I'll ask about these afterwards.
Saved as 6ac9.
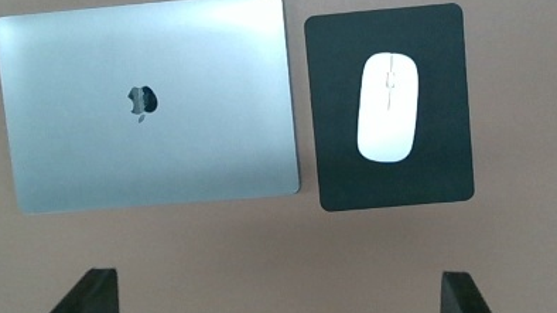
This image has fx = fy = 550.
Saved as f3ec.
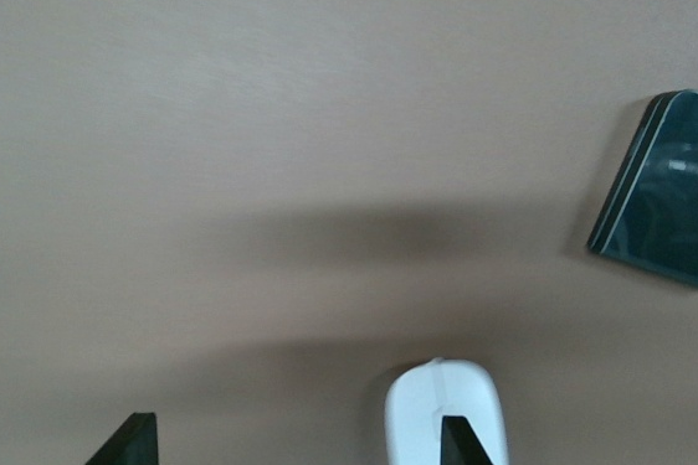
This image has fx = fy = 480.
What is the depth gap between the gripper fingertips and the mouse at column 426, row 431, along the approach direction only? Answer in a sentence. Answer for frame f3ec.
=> That'd be 8 cm.
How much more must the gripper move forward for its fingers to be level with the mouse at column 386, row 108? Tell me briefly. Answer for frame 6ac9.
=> Roughly 39 cm ahead of the tips.
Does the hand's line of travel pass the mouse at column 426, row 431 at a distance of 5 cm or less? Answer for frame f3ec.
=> No.
